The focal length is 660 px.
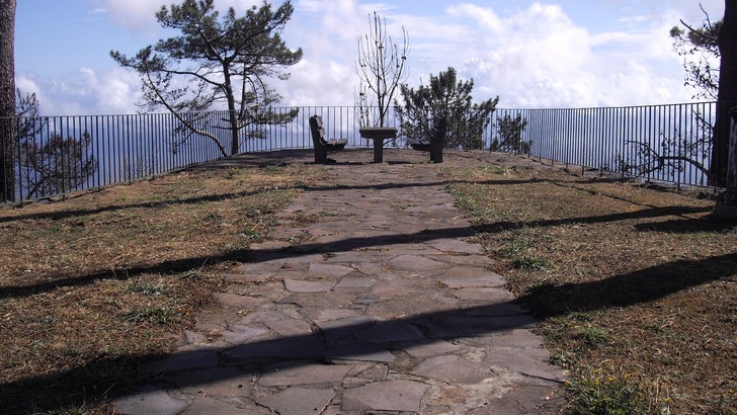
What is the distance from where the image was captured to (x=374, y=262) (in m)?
5.30

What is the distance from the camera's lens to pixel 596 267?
4960mm

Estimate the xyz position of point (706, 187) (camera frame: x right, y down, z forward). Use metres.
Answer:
(4.94, -0.29, 9.74)

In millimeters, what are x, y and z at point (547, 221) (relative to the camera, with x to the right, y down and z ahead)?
(1902, 145, 7054)

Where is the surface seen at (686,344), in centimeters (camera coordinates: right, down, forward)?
(162, 70, 339)

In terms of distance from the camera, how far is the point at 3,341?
3443 mm

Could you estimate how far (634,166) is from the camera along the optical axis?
11.9 m

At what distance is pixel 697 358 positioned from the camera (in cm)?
321

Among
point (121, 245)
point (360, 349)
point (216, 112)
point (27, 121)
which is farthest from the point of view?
point (216, 112)

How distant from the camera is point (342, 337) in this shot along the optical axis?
3.59 meters

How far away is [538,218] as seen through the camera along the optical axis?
285 inches

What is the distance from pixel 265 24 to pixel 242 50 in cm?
124

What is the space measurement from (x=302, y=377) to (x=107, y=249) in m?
3.34

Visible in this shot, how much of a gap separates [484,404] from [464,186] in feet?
24.9

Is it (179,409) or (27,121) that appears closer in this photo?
(179,409)

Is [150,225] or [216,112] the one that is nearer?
[150,225]

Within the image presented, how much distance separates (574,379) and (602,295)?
1429 mm

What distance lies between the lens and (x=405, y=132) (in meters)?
23.6

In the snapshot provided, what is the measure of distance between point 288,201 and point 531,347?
221 inches

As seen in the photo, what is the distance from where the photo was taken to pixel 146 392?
9.49ft

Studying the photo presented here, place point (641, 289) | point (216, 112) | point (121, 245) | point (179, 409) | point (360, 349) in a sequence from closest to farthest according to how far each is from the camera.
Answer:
1. point (179, 409)
2. point (360, 349)
3. point (641, 289)
4. point (121, 245)
5. point (216, 112)

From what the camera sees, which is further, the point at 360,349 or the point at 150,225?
the point at 150,225

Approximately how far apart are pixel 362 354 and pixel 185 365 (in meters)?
0.87
